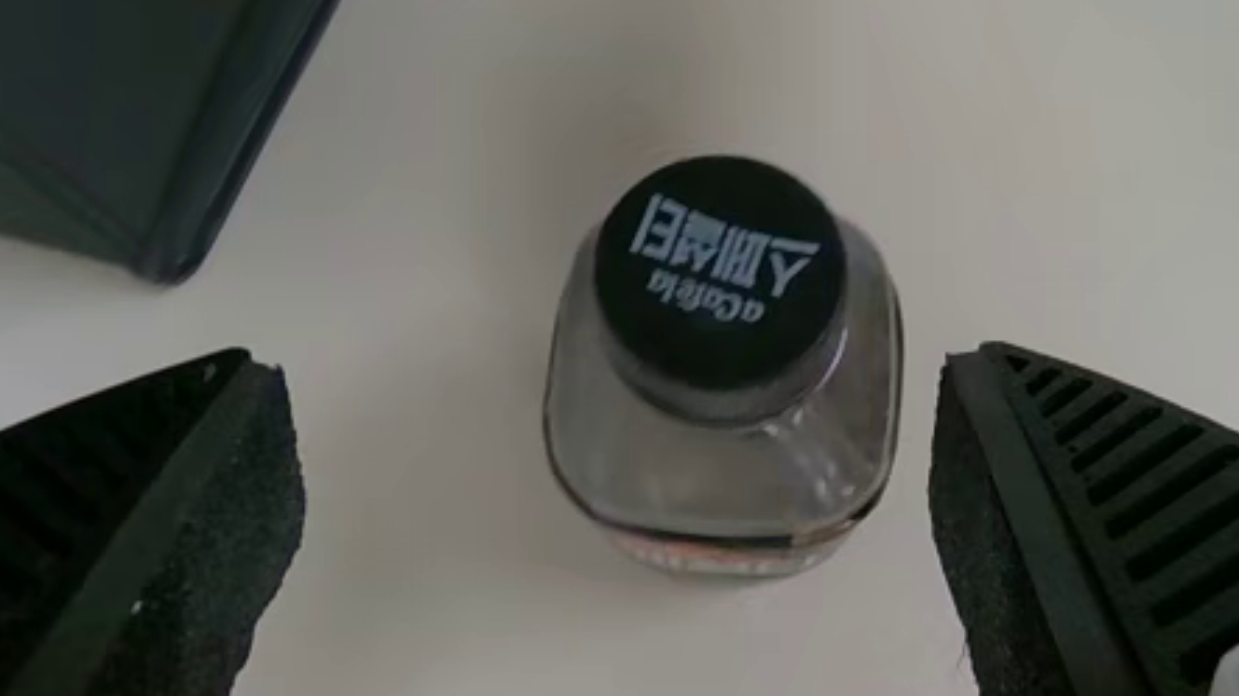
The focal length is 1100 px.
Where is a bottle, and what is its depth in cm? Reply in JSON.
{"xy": [728, 350], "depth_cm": 15.6}
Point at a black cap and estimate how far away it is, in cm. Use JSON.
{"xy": [717, 252], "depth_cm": 16.1}
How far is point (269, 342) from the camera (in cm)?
32.9
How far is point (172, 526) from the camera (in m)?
0.090
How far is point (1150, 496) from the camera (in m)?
0.092
